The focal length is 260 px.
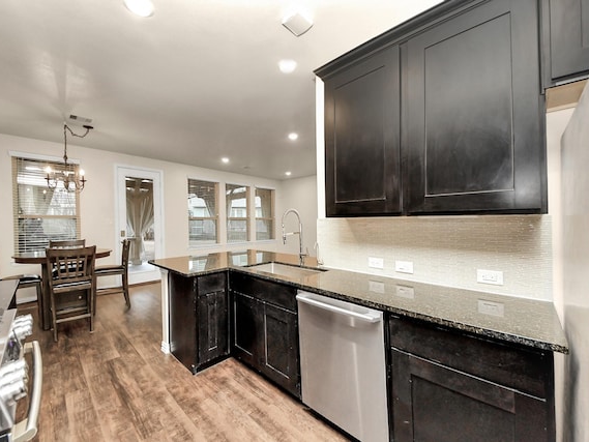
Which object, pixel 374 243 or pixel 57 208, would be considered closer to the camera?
pixel 374 243

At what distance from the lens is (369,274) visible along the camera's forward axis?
2.05 meters

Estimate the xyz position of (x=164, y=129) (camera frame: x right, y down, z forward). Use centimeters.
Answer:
(-181, -126, 358)

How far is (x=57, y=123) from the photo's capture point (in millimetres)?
3268

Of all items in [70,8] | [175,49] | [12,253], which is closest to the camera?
[70,8]

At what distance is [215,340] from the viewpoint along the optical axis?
230cm

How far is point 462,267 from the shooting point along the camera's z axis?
1652 mm

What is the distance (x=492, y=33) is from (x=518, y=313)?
1.29 meters

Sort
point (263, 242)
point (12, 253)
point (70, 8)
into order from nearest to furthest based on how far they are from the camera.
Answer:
point (70, 8) → point (12, 253) → point (263, 242)

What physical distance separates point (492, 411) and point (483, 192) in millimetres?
920

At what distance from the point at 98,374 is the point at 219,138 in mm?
3200

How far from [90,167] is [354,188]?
4793 mm

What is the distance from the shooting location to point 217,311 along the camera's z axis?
2300 millimetres

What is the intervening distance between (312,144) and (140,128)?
257cm

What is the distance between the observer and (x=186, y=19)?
163 centimetres

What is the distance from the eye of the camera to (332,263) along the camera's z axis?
231 cm

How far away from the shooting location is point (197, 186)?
6176mm

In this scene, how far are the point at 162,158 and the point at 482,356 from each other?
5680mm

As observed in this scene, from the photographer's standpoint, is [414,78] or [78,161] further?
[78,161]

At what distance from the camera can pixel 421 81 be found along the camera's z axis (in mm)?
1492

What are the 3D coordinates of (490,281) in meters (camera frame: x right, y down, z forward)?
(1.10, 0.34, 1.55)

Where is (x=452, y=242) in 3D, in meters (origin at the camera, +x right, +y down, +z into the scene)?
(0.98, 0.14, 1.69)

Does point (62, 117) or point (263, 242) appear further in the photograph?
point (263, 242)
